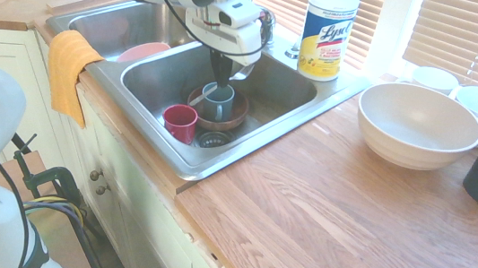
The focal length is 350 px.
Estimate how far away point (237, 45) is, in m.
0.669
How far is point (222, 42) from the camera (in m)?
0.704
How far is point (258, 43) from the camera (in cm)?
66.0
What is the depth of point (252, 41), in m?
0.650
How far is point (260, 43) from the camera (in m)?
0.663
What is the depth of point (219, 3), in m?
0.643
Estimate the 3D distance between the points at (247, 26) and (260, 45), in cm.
4.6
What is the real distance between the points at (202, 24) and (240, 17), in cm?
13.2
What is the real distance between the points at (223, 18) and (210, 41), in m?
0.103
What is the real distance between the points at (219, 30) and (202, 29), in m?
0.057
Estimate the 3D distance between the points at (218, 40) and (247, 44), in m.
0.086
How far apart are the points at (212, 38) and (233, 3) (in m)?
0.099
